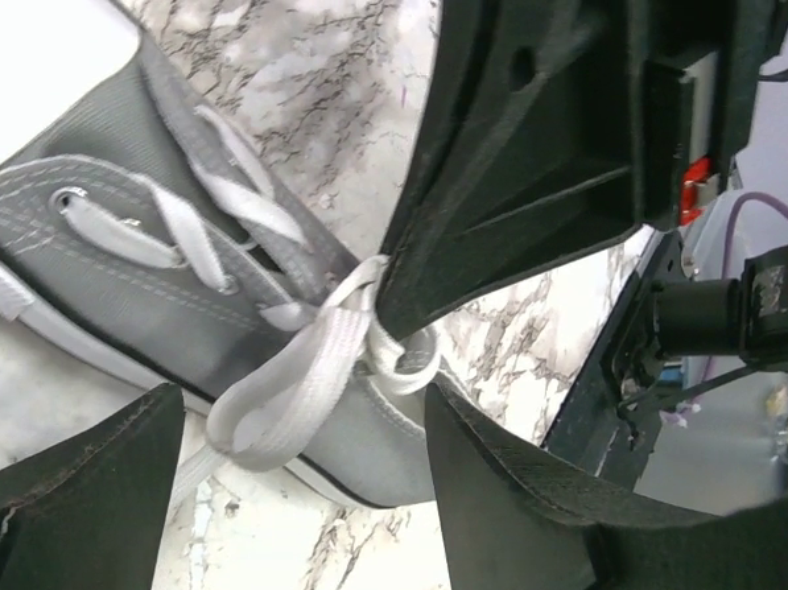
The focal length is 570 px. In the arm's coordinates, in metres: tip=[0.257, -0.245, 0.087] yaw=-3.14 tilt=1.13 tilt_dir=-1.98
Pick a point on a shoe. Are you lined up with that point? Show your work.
Shoe: pixel (78, 185)
Where the gripper would land if it went straight down: (256, 394)
Gap right in the image: about -0.049 m
Gap up in the image: about 0.054 m
Image right, in the arm's axes = (cos(yaw), sin(yaw)) = (cos(-3.14), sin(-3.14)) = (-1.000, -0.002)
Image up, in the arm's axes = (-sin(yaw), cos(yaw)) = (0.002, -1.000)
Move = gap right * image right + gap up * image up = -0.049 * (-1.000, -0.002) + 0.054 * (0.002, -1.000) = (0.049, -0.054) m
Target = tip + move = (0.257, -0.245) + (0.049, -0.054) = (0.306, -0.299) m
Length of the move = sqrt(0.049^2 + (-0.054)^2) = 0.073 m
Lined up (within 0.02 m)? 0.073 >= 0.02, so no
